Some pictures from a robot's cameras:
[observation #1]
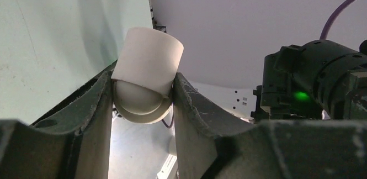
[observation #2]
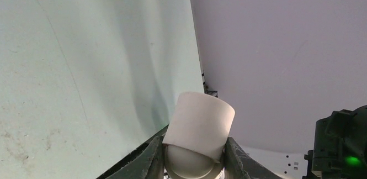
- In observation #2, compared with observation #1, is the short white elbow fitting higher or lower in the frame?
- lower
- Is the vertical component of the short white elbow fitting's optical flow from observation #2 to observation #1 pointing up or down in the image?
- up
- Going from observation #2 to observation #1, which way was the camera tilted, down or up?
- down
